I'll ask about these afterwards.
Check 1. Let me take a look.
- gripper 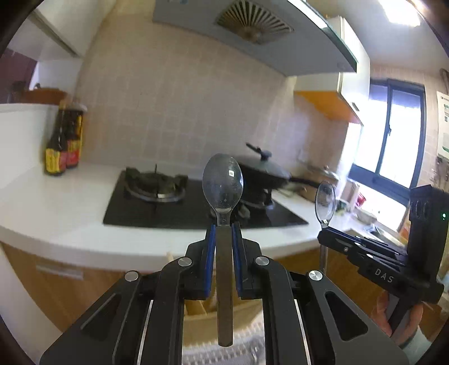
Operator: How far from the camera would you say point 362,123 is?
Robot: 0.903 metres
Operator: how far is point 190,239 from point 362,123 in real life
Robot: 1.350 metres
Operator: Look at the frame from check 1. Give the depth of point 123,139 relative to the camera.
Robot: 0.686 metres
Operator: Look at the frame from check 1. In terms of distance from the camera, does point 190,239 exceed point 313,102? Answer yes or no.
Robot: no
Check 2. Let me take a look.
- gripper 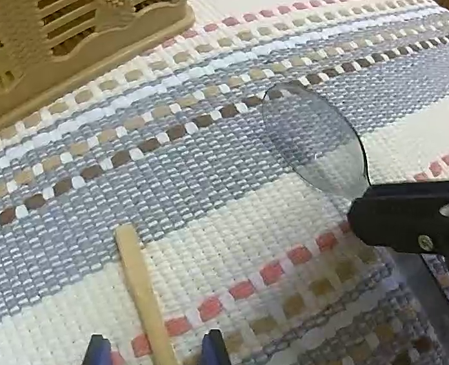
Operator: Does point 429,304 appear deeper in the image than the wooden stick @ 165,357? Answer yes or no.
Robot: yes
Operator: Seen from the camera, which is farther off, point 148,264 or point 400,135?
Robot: point 400,135
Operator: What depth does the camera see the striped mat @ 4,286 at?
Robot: 0.123 metres
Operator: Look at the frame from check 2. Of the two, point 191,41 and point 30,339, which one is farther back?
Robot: point 191,41
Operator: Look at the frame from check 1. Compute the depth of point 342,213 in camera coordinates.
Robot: 0.965 metres
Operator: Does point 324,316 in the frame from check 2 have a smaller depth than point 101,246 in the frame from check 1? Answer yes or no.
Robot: yes
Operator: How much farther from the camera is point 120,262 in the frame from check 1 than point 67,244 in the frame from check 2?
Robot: 0.128 metres
